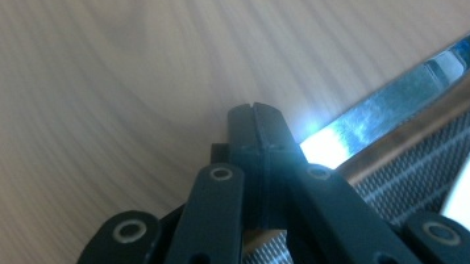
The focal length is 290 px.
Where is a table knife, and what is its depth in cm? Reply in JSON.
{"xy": [402, 99], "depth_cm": 10.9}
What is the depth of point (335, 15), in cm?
11.6
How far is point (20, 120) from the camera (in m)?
0.119
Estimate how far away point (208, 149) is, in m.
0.113
